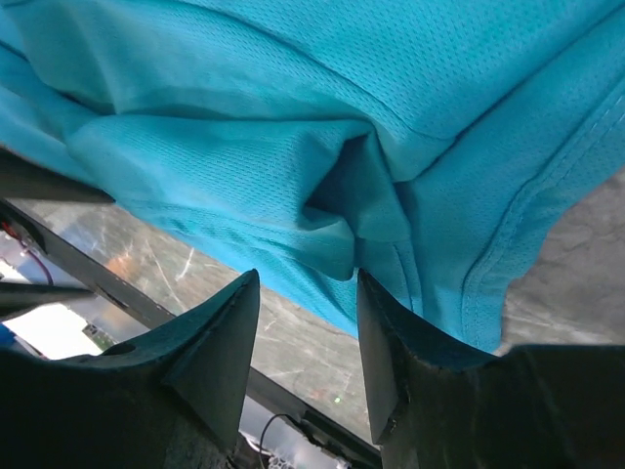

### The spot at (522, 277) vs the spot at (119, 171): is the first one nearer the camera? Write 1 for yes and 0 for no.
1

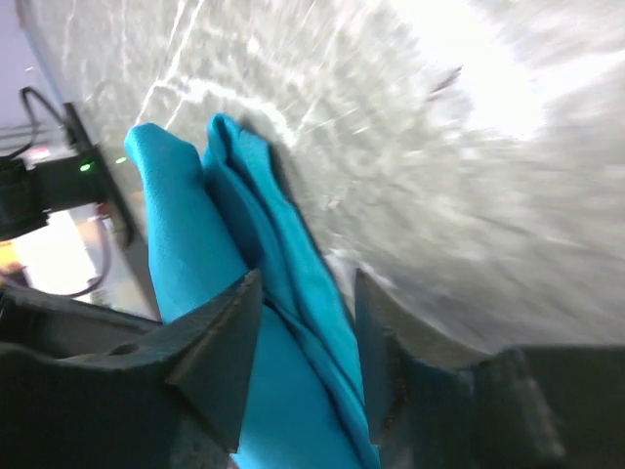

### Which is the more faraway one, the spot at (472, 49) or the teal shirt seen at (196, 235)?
The teal shirt seen at (196, 235) is the more distant one.

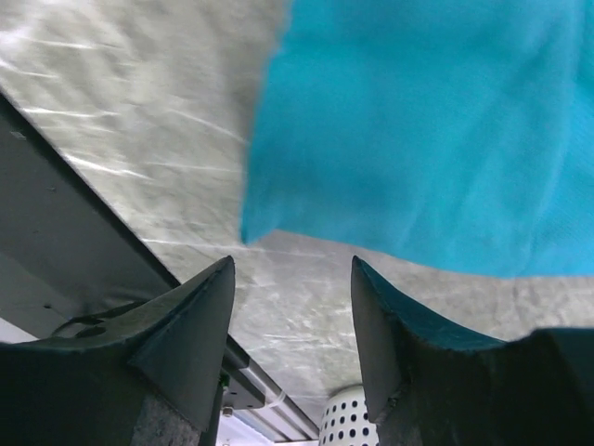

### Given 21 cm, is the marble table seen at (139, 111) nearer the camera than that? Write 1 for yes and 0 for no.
1

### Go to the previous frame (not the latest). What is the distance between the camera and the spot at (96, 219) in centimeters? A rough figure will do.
59 cm or so.

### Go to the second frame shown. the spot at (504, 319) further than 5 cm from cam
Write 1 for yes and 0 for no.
1

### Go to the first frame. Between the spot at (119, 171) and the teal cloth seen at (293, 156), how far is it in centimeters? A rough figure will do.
10 cm

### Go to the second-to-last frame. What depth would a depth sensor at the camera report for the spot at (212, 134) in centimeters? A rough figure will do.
The depth is 21 cm.

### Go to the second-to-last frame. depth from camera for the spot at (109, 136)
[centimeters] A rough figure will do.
Roughly 42 cm.

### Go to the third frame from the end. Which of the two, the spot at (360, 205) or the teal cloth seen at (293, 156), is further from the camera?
I think the spot at (360, 205).

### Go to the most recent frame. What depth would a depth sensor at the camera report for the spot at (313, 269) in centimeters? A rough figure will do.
Looks like 20 cm.

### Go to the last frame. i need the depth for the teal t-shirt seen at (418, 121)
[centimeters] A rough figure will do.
Approximately 13 cm.

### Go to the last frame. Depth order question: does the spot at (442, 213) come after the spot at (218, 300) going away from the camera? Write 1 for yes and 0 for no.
1

